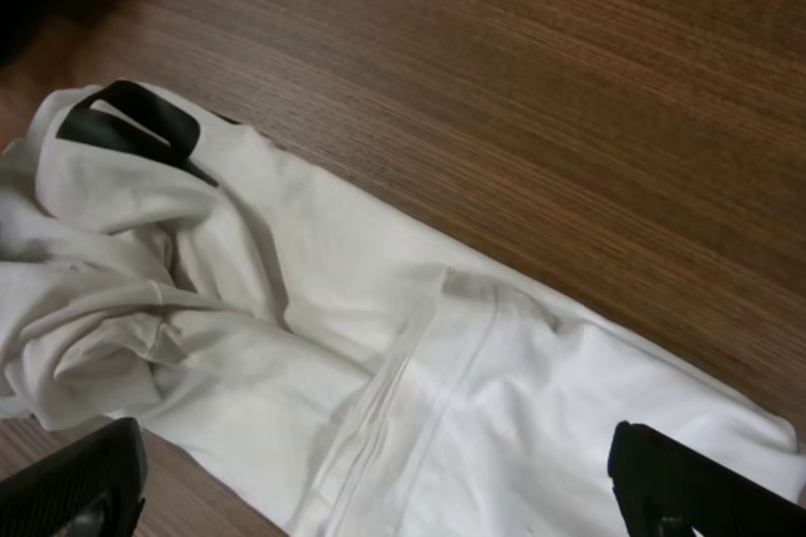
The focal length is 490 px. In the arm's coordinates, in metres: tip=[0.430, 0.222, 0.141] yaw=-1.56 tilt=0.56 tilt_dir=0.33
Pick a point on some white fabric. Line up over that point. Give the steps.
White fabric: at (378, 379)
Spot straight below the gripper: (446, 367)
Error right in the image ≈ -0.033 m
Error up in the image ≈ -0.007 m
Image right, in the arm's axes = (cos(yaw), sin(yaw)) = (cos(-1.56), sin(-1.56)) = (0.011, -1.000)
Image up, in the arm's axes = (-sin(yaw), cos(yaw)) = (1.000, 0.011)
Move = error right * image right + error up * image up = -0.033 * (0.011, -1.000) + (-0.007) * (1.000, 0.011) = (-0.007, 0.033) m
New position = tip + move = (0.430, 0.222) + (-0.007, 0.033) = (0.423, 0.255) m
Length of the move = sqrt((-0.007)^2 + 0.033^2) = 0.034 m
Already lined up (within 0.02 m)? 0.034 >= 0.02, so no
